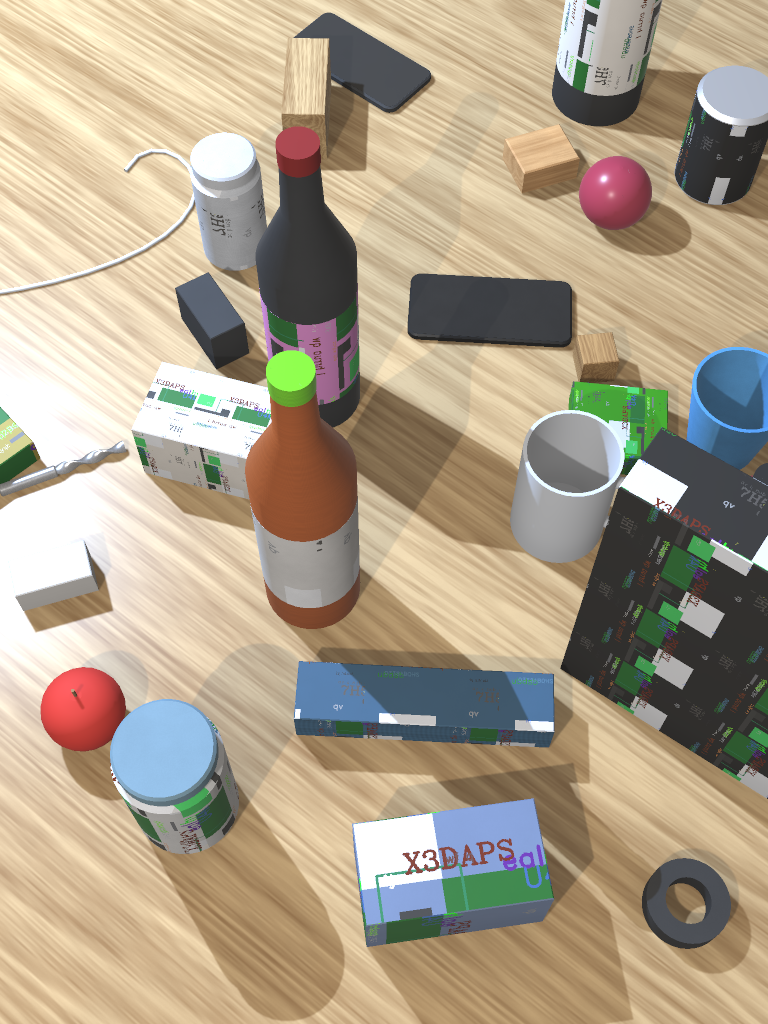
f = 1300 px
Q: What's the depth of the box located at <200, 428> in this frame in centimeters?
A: about 103.9 cm
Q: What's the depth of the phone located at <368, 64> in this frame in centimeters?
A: about 132.0 cm
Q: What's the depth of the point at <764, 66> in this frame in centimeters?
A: about 133.2 cm
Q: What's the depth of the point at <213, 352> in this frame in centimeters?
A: about 112.6 cm
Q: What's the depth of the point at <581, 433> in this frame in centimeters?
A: about 102.0 cm
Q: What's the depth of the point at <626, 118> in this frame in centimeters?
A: about 129.5 cm
